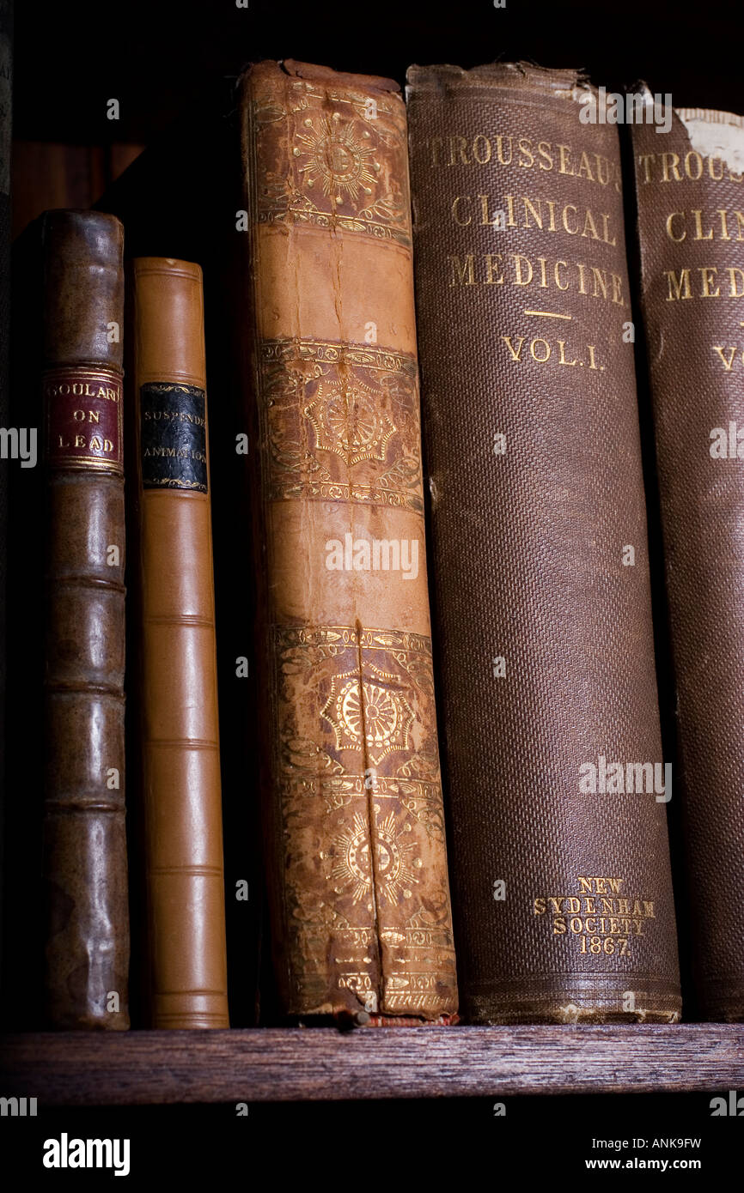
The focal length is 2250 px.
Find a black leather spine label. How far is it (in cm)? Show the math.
Position in the image: (173, 437)
Edge pixels: (168, 383), (178, 488)
Apparent size = √((178 - 168)² + (488 - 383)²) = 105 px
Physical size ≈ 2.5 cm
Depth = focal length × physical size / apparent size = 2250 × 2.5 / 105 = 53.6 cm
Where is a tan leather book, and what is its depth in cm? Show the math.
Position in the image: (340, 555)
Edge pixels: (319, 68), (362, 1020)
Apparent size = √((362 - 319)² + (1020 - 68)²) = 953 px
Physical size ≈ 22.1 cm
Depth = focal length × physical size / apparent size = 2250 × 22.1 / 953 = 52.2 cm
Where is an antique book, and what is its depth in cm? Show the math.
Position in the image: (536, 550)
Edge pixels: (501, 63), (572, 1015)
Apparent size = √((572 - 501)² + (1015 - 63)²) = 955 px
Physical size ≈ 23.2 cm
Depth = focal length × physical size / apparent size = 2250 × 23.2 / 955 = 54.7 cm
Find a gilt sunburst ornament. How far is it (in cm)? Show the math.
Position in the image: (385, 859)
Edge pixels: (333, 848), (415, 871)
Apparent size = √((415 - 333)² + (871 - 848)²) = 85 px
Physical size ≈ 1.9 cm
Depth = focal length × physical size / apparent size = 2250 × 1.9 / 85 = 50.3 cm
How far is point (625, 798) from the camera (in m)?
0.54
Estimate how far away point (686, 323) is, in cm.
58.8
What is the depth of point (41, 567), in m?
0.50
